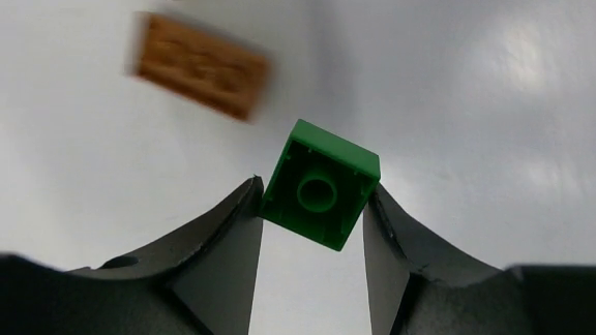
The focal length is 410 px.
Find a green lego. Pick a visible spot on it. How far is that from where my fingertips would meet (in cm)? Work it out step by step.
Where the fingertips would meet: at (313, 189), depth ≈ 14.9 cm
Green lego: at (325, 177), depth ≈ 12.7 cm
Ahead = object depth - fingertip depth = 12.7 - 14.9 = -2.2 cm
Right of the fingertips ≈ 0.5 cm
Down from the fingertips ≈ -0.6 cm
Straight-line distance = √(ahead² + right² + down²) = √((-2.2)² + 0.5² + (-0.6)²) = 2.3 cm
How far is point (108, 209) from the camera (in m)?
0.246
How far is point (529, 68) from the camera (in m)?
0.188
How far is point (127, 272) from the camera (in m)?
0.066
